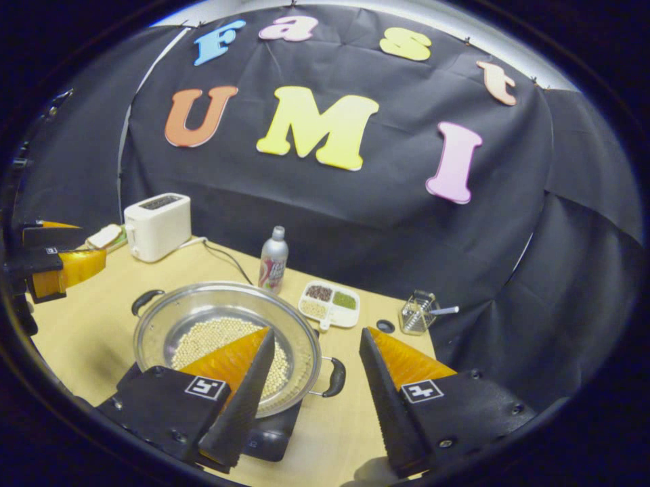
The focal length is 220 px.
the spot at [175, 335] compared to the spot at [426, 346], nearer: The spot at [175, 335].
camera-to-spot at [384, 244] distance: 710 millimetres.
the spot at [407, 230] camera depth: 679 millimetres.
